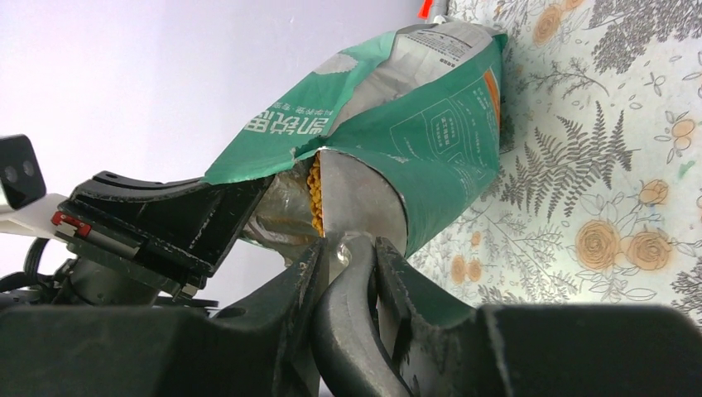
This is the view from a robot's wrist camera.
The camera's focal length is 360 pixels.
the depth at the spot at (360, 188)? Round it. ~17 centimeters.
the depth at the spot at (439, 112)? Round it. ~28 centimeters.
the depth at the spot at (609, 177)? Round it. ~28 centimeters.
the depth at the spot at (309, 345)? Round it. ~9 centimeters.
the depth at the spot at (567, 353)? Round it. ~3 centimeters.
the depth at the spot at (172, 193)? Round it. ~24 centimeters.
